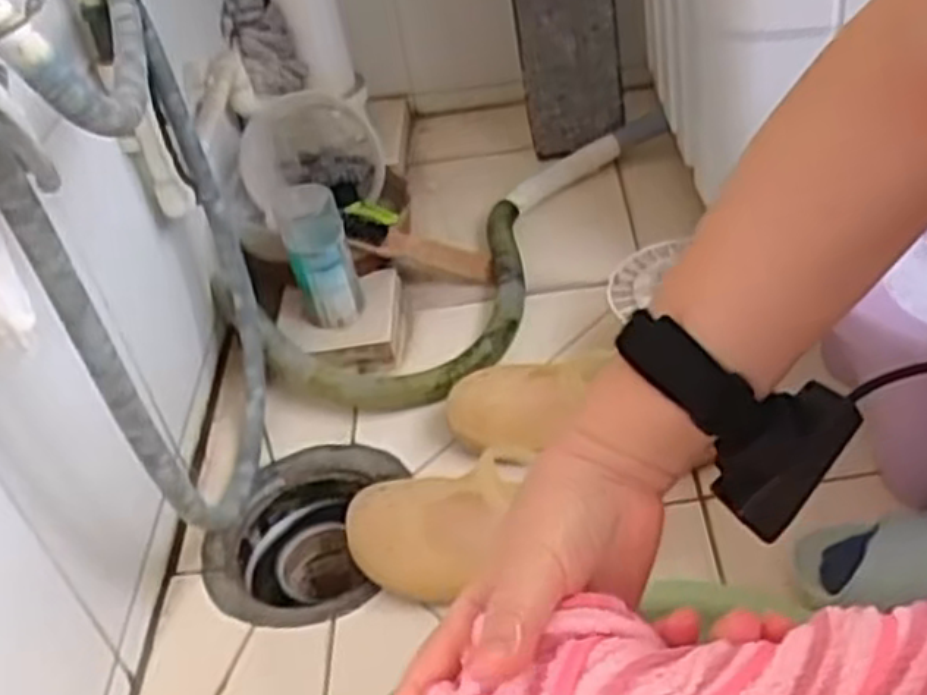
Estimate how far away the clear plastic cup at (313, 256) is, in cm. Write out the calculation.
Edge pixels: (298, 184), (340, 328)
Real size: about 14.7 cm
Size in the image = sqrt((340 - 298)^2 + (328 - 184)^2) = 150 px
Focal length: about 1000 px
Depth = focal length * real size / size in the image = 1000 * 14.7 / 150 = 98.0 cm
